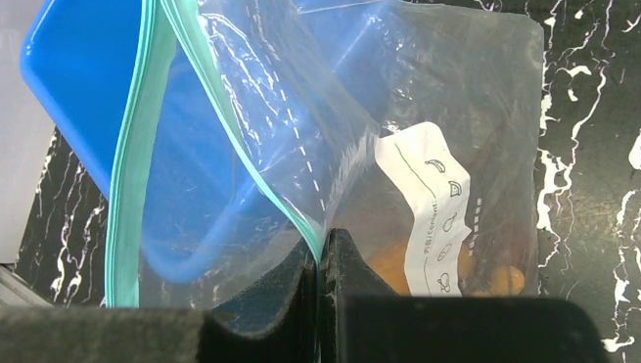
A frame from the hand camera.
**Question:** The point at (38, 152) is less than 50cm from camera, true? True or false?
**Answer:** False.

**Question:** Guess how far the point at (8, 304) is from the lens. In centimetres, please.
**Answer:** The depth is 67.4cm.

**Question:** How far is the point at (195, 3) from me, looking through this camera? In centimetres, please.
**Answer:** The camera is 12.3cm from the point at (195, 3).

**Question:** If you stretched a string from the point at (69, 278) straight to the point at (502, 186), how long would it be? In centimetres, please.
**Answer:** Around 57.8cm, point to point.

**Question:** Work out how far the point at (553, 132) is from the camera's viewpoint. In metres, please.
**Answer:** The point at (553, 132) sits about 0.324m away.

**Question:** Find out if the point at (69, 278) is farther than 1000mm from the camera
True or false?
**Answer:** False.

